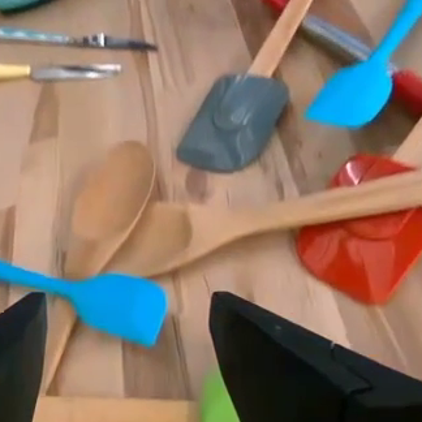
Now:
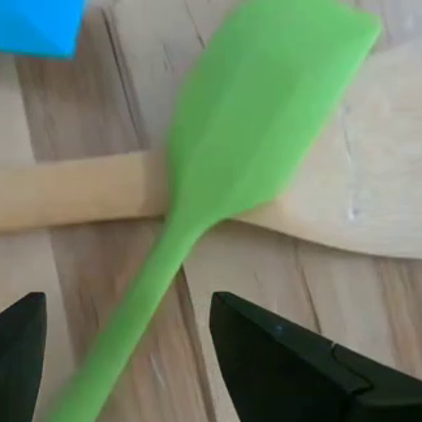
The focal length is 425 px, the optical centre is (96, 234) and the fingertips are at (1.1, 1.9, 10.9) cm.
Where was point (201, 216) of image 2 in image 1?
out of view
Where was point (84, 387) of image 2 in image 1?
out of view
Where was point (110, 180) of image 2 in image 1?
[167, 414]
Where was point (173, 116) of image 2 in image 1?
[205, 385]
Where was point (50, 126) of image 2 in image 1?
[136, 376]
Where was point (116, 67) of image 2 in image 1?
[176, 347]
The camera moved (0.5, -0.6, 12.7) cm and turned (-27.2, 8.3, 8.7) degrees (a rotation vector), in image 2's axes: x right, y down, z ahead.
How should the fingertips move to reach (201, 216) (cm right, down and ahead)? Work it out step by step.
Same point in image 1: out of view, so can't triangulate
Depth by eye ~ 12.7 cm
Right of the camera = (x - centre x) * depth / focal length = (201 - 96) * 12.7 / 425 = 3.1 cm
Down from the camera = (y - centre y) * depth / focal length = (216 - 234) * 12.7 / 425 = -0.5 cm
From the fingertips = (right, down, depth) - fingertips = (3.1, -0.5, 12.7) - (1.1, 1.9, 10.9) = (2.0, -2.4, 1.8) cm
Between the fingers? no
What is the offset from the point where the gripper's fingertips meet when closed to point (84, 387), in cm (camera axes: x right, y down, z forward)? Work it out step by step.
Same point in image 1: out of view, so can't triangulate
Depth by eye ~ 14.3 cm
Right of the camera = (x - centre x) * depth / focal length = (84 - 96) * 14.3 / 425 = -0.4 cm
Down from the camera = (y - centre y) * depth / focal length = (387 - 234) * 14.3 / 425 = 5.1 cm
From the fingertips = (right, down, depth) - fingertips = (-0.4, 5.1, 14.3) - (1.1, 1.9, 10.9) = (-1.5, 3.2, 3.4) cm
Between the fingers? no
